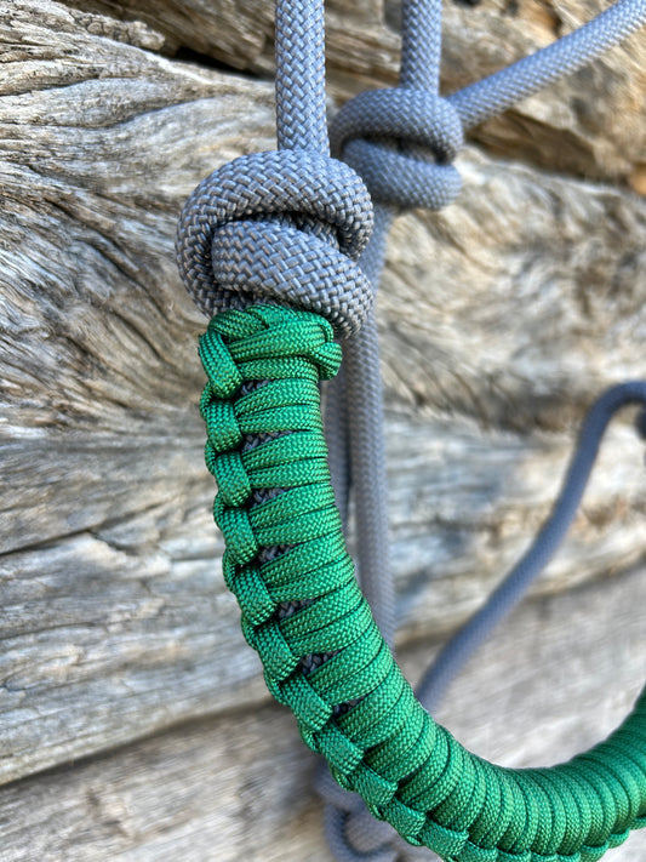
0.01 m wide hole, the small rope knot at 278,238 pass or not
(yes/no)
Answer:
no
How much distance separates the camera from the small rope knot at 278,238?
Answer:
~15.1 cm
